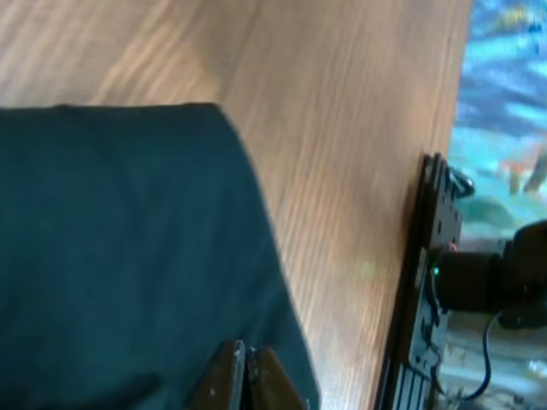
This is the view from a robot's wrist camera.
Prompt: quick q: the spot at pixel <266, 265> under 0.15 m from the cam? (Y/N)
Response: N

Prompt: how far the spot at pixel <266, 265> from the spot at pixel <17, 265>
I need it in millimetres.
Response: approx. 183 mm

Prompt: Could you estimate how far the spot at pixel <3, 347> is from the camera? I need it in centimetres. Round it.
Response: approx. 18 cm

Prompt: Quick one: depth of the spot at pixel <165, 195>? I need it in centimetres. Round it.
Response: approx. 26 cm

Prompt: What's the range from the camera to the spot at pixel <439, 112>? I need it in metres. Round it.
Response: approx. 0.60 m

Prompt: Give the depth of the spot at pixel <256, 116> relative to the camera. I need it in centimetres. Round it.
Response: approx. 35 cm

